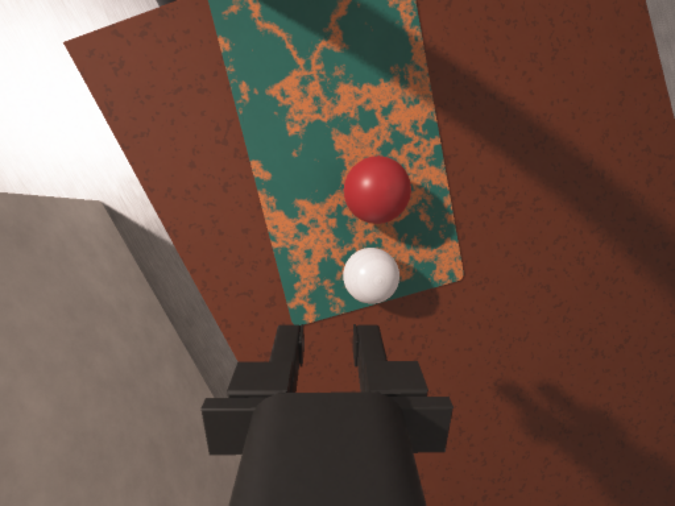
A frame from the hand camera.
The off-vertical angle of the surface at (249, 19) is 90 deg.
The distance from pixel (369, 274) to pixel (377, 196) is 2.9 inches.
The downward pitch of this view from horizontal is 78 deg.
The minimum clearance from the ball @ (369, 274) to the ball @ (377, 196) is 1.0 inches.
